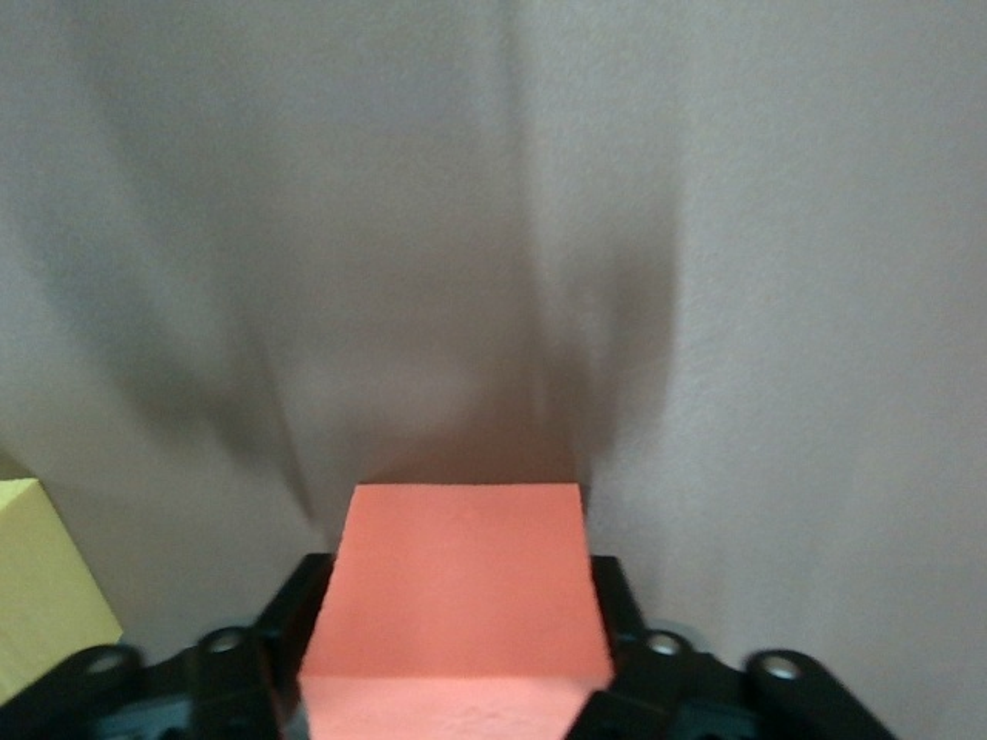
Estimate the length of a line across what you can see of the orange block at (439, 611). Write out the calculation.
True size ≈ 6.0 cm
Endpoints: (320, 611), (600, 611)
Size in pixels = 600 - 320 = 280 px
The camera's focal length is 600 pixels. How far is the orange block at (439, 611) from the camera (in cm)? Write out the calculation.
Depth = focal length * true size / size in pixels = 600 * 6.0 / 280 = 12.9 cm
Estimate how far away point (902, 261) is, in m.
0.14
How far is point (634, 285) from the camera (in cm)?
14.0
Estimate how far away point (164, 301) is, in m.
0.14
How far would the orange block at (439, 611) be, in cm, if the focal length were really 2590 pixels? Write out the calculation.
Depth = focal length * true size / size in pixels = 2590 * 6.0 / 280 = 55.5 cm
